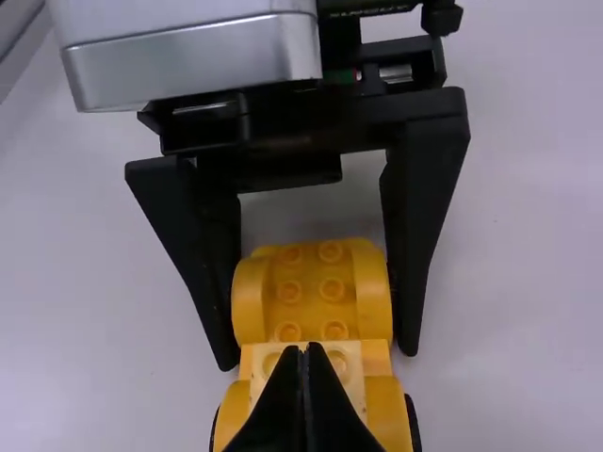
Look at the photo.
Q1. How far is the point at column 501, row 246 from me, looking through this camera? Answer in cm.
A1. Measured from the camera, the point at column 501, row 246 is 15.6 cm away.

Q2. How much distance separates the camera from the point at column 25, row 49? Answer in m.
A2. The point at column 25, row 49 appears at a camera distance of 0.328 m.

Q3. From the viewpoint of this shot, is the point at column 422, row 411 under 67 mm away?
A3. no

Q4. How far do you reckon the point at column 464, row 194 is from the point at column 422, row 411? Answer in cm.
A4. The distance of the point at column 464, row 194 from the point at column 422, row 411 is about 9.9 cm.

